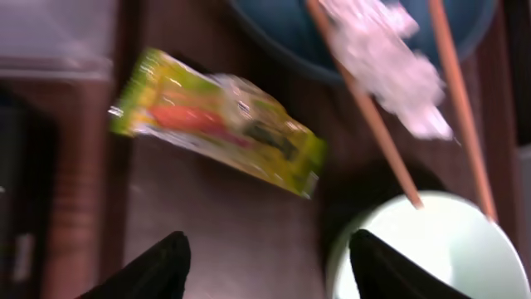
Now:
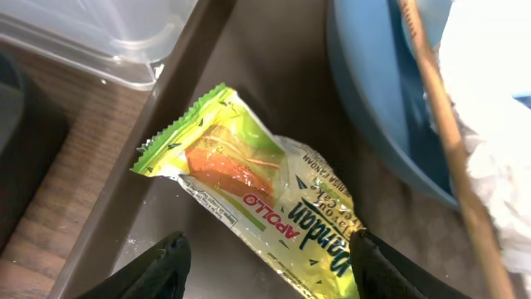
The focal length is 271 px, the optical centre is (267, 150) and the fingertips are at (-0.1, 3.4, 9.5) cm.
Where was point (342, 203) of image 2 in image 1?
[277, 111]
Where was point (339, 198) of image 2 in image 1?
[274, 108]
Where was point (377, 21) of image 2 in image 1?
out of view
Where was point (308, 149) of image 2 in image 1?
[236, 78]
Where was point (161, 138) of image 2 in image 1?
[125, 104]
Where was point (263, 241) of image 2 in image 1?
[225, 154]
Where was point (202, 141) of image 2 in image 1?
[158, 98]
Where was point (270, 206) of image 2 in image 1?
[224, 130]
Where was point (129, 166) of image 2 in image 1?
[107, 129]
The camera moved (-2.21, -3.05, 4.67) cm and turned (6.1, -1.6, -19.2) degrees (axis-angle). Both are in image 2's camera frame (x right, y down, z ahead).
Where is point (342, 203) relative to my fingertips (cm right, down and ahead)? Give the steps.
Same point in image 1: (277, 111)
Lens distortion: small
Corrected for the turn = (277, 111) rotated by (-6.1, 1.6, 19.2) degrees = (292, 146)
Shift in y = 146 - 203 = -57 px
Pixels from centre = 146 - 150 = -4 px
Depth = (focal length * move down - pixels from centre * move ahead) / shift = (271 * (-3.05) - (-4) * 4.67) / (-57) = (-826.55 - (-18.68)) / (-57) = -807.87 / (-57) = 14.2 cm
Right of the camera = (x - centre x) * depth / focal length = (342 - 267) * 14.2 / 271 = 3.9 cm
Down from the camera = (y - centre y) * depth / focal length = (203 - 150) * 14.2 / 271 = 2.8 cm
From the fingertips = (right, down, depth) - fingertips = (3.9, 2.8, 14.2) - (-0.1, 3.4, 9.5) = (4.0, -0.6, 4.7) cm
Between the fingers? no
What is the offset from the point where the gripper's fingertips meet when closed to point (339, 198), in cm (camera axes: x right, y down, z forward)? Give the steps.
Same point in image 1: (274, 108)
Lens distortion: small
Corrected for the turn = (274, 108) rotated by (-6.1, 1.6, 19.2) degrees = (290, 142)
Shift in y = 142 - 198 = -56 px
Pixels from centre = 142 - 150 = -8 px
Depth = (focal length * move down - pixels from centre * move ahead) / shift = (271 * (-3.05) - (-8) * 4.67) / (-56) = (-826.55 - (-37.36)) / (-56) = -789.19 / (-56) = 14.1 cm
Right of the camera = (x - centre x) * depth / focal length = (339 - 267) * 14.1 / 271 = 3.7 cm
Down from the camera = (y - centre y) * depth / focal length = (198 - 150) * 14.1 / 271 = 2.5 cm
From the fingertips = (right, down, depth) - fingertips = (3.7, 2.5, 14.1) - (-0.1, 3.4, 9.5) = (3.8, -0.9, 4.6) cm
Between the fingers? no
